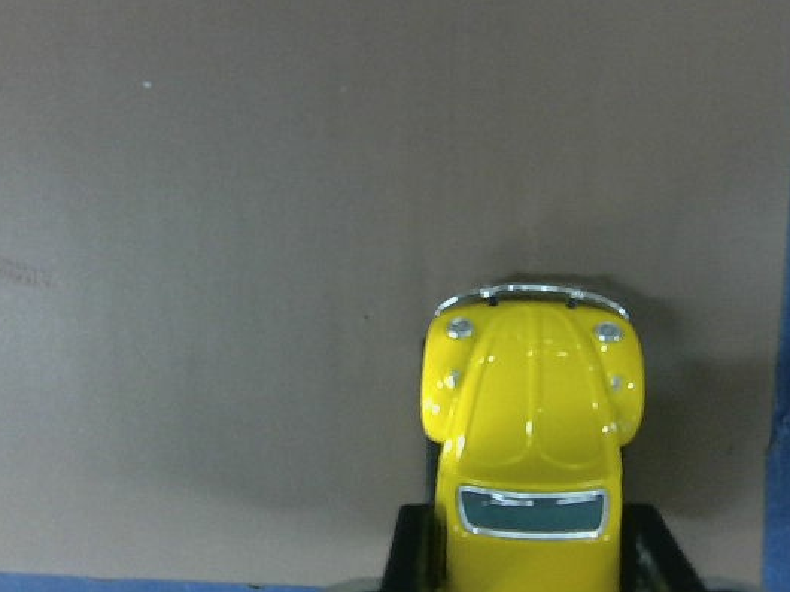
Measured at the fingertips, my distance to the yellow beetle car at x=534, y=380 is 49 mm.
